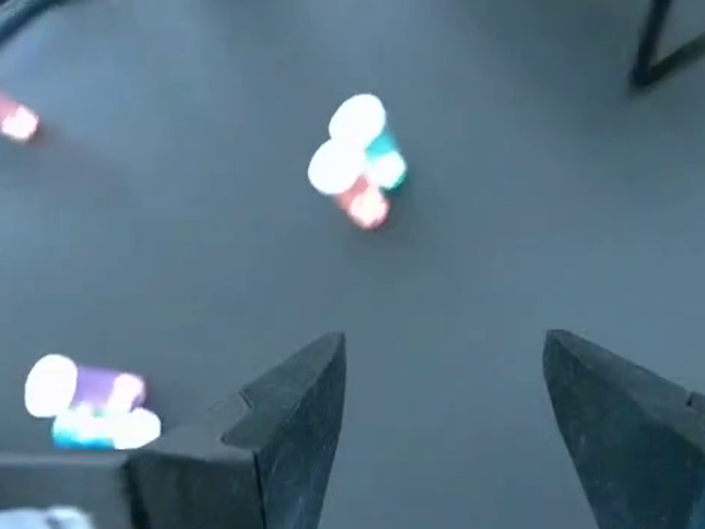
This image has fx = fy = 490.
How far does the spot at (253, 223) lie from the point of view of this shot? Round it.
34 centimetres
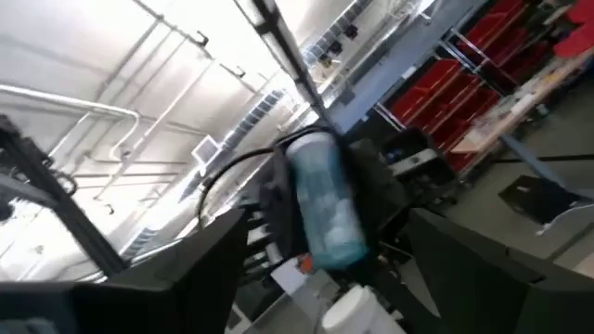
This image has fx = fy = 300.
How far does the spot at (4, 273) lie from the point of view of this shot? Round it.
254 centimetres
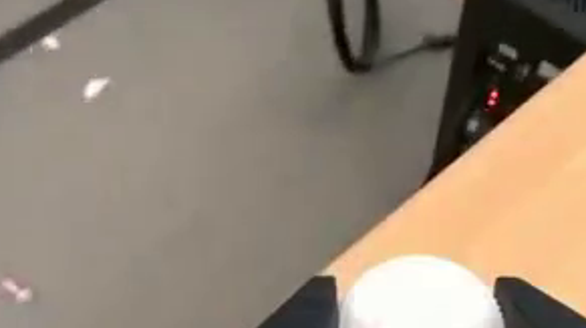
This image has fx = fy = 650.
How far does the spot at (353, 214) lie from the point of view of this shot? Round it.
131 centimetres
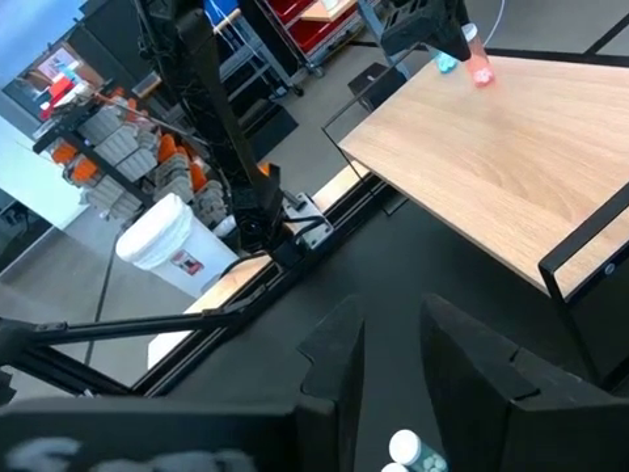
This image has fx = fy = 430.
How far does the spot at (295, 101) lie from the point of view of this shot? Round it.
433 centimetres
